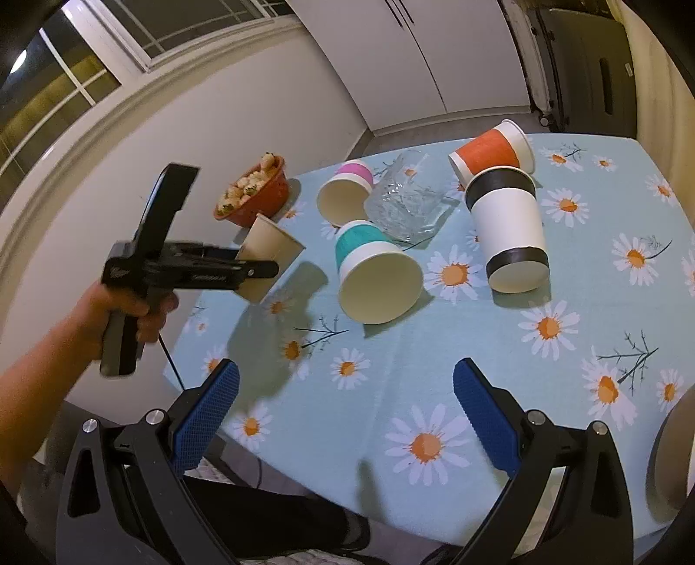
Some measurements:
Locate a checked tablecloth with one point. No checked tablecloth in this image.
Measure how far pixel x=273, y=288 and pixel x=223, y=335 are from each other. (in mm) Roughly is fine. 108
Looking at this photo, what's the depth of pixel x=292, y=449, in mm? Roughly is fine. 216
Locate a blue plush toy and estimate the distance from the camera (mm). Blue plush toy not visible.
